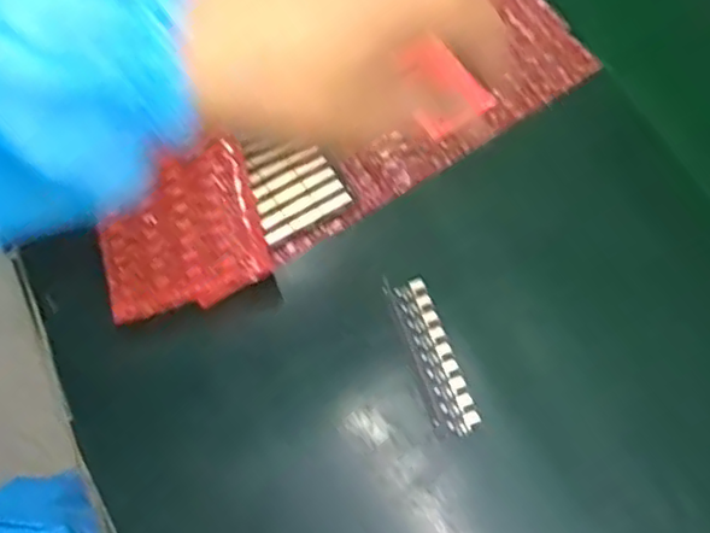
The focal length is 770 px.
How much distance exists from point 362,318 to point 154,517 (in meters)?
0.221

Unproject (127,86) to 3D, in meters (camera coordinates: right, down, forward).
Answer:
(-0.061, -0.048, 0.202)

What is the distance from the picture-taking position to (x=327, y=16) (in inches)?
8.34

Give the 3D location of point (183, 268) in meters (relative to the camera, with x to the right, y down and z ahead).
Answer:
(-0.096, 0.001, 0.427)

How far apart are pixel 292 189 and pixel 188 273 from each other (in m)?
0.082

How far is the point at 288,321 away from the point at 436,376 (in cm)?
23.6

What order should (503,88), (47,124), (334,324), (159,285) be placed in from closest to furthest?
1. (47,124)
2. (159,285)
3. (503,88)
4. (334,324)

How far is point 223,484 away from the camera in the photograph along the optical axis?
557 millimetres

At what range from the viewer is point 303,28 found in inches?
8.32

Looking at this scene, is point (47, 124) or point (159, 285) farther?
point (159, 285)

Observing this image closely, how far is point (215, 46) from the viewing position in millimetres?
208

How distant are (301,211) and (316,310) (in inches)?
7.69

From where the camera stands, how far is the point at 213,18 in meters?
0.210

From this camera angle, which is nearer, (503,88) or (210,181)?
(210,181)

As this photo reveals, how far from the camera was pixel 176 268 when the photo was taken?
426mm

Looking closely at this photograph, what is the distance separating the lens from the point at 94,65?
199mm

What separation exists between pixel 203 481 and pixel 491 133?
0.323 meters

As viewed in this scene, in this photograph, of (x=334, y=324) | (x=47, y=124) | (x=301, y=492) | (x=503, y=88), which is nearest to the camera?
(x=47, y=124)

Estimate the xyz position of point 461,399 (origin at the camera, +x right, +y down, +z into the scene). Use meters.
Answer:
(0.057, 0.072, 0.416)

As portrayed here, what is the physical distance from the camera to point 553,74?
48.7cm

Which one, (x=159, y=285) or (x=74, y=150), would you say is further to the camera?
(x=159, y=285)

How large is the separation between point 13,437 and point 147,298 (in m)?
0.693

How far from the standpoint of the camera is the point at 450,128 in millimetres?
472
